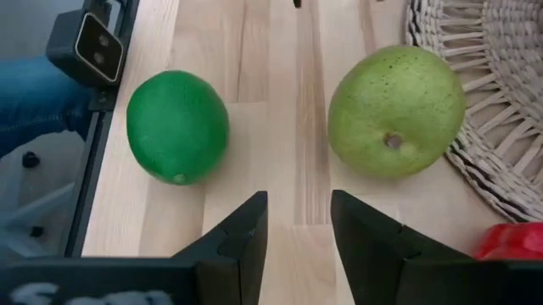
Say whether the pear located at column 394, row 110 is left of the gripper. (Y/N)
N.
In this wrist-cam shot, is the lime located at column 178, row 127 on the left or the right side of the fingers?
Left.
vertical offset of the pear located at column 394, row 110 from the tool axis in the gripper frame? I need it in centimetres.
Up by 2.7 cm.
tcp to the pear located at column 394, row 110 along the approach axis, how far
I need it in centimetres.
About 4.8 cm.
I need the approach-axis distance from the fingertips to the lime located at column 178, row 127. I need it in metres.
About 0.062 m.
